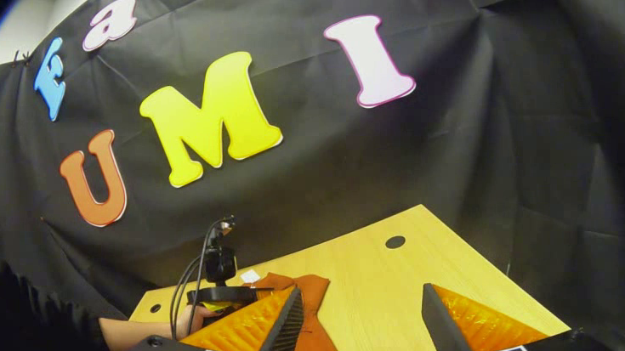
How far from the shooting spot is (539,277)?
2.229ft

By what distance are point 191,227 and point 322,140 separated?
55.2cm

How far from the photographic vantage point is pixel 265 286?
26.52 inches

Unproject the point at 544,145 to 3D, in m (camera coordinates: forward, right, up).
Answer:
(0.591, 0.685, 0.106)

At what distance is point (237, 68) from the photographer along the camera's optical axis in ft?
2.38

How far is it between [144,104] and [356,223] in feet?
2.71

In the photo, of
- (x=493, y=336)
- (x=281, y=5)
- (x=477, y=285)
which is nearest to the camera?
(x=493, y=336)

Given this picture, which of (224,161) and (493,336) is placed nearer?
(493,336)

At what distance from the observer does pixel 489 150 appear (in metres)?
0.74

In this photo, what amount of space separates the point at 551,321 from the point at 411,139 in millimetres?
654

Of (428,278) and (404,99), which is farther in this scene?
(404,99)

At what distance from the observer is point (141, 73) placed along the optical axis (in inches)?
28.35

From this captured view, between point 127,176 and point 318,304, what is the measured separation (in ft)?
2.48

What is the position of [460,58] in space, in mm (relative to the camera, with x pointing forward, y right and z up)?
(679, 440, 421)

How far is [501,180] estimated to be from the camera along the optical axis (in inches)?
29.96

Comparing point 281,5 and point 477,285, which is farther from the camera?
point 281,5

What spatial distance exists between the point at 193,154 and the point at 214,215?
0.23 m

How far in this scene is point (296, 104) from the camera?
74.3cm

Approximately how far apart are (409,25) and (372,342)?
0.94 metres

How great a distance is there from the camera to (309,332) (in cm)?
48.4

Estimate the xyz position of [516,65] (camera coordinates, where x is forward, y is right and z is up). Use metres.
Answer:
(0.585, 0.594, 0.390)

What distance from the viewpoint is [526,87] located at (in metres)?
0.58

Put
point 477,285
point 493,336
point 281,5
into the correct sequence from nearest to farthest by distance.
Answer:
point 493,336 < point 477,285 < point 281,5
